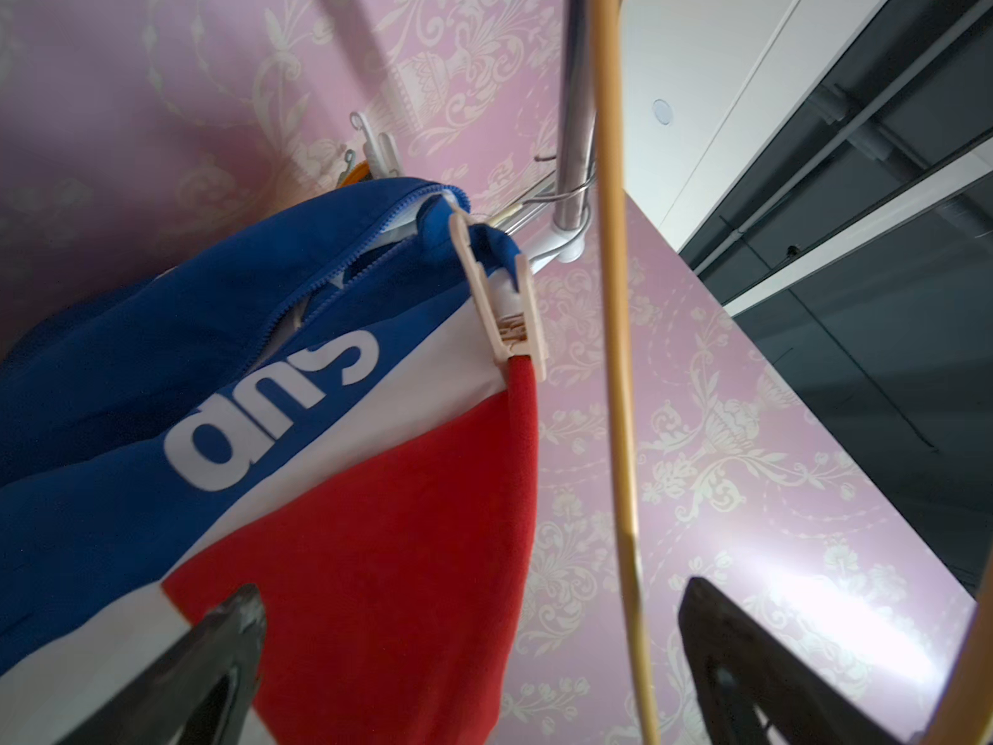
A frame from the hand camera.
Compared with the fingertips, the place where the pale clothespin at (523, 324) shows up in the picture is higher.
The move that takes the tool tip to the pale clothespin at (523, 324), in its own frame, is 2 cm right, 2 cm up and 11 cm forward.
